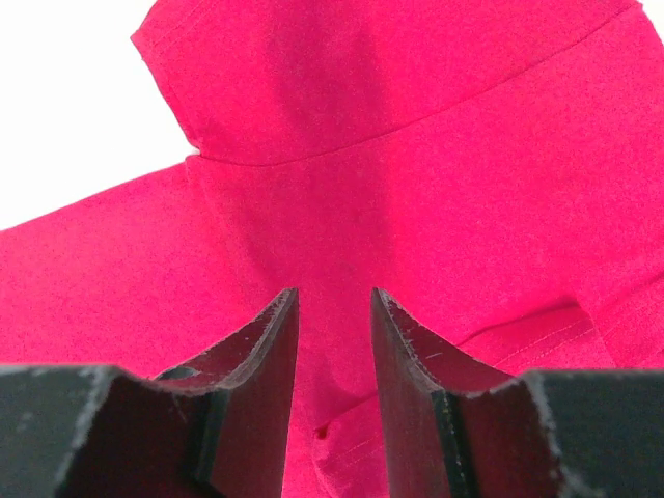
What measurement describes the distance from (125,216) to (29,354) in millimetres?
147

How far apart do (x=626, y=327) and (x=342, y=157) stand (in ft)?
0.53

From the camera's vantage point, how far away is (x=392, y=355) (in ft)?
0.30

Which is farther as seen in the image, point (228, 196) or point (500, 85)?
point (228, 196)

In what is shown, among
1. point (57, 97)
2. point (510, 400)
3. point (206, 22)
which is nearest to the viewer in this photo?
point (510, 400)

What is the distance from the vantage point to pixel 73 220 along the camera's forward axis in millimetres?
285

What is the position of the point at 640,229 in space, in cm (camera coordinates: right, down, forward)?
(14.0, -0.8, 18.3)

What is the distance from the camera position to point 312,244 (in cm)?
23.2

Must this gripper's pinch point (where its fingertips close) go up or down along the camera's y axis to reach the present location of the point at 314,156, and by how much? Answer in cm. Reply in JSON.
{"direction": "up", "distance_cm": 6.7}

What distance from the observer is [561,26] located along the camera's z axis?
0.18 m

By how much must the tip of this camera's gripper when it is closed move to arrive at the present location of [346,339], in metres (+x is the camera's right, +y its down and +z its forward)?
(0.008, 0.036, 0.084)

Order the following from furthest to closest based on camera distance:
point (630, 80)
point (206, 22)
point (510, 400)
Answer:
point (206, 22), point (630, 80), point (510, 400)

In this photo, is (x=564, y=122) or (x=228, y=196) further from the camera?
(x=228, y=196)

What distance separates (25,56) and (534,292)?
1.209ft

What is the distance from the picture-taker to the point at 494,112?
193 millimetres

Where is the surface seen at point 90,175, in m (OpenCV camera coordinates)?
(-0.173, -0.051, 0.289)

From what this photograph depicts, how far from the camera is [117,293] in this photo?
11.13 inches

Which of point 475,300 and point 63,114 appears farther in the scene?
point 63,114

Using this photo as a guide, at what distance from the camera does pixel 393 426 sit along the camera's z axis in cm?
9.0

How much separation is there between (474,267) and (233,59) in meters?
0.17

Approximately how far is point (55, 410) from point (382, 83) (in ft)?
0.68

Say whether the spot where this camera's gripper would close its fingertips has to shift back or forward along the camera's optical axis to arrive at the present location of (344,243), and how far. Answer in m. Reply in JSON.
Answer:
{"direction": "forward", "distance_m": 0.077}

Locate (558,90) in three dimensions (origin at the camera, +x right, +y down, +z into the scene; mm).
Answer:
(103, -71, 184)

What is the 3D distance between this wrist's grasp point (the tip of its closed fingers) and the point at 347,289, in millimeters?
80

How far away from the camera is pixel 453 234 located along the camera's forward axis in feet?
0.69

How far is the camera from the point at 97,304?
0.29m

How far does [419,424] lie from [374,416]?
0.614 feet
